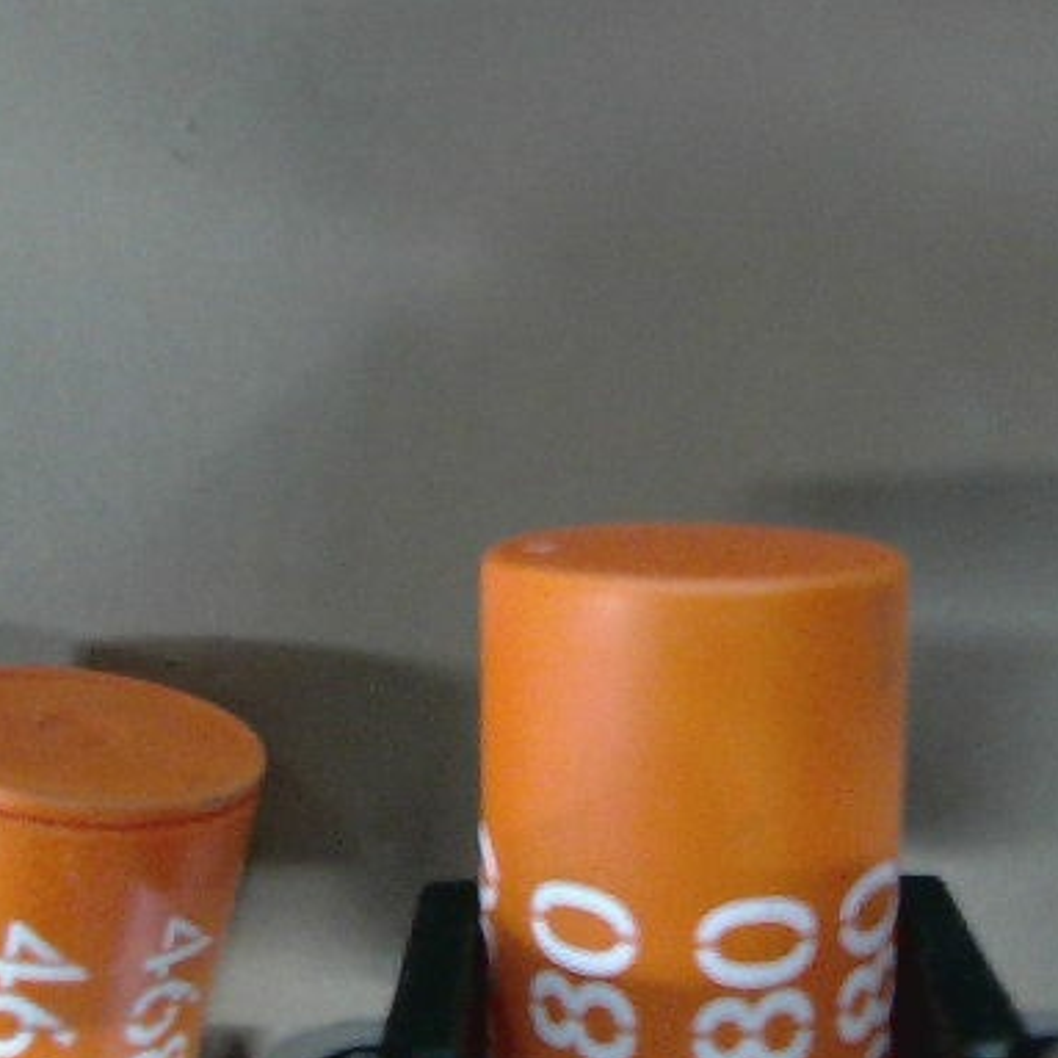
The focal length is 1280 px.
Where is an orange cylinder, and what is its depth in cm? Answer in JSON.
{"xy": [694, 683], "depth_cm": 12.0}
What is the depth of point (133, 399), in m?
0.180
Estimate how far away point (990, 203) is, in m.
0.178
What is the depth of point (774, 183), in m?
0.178
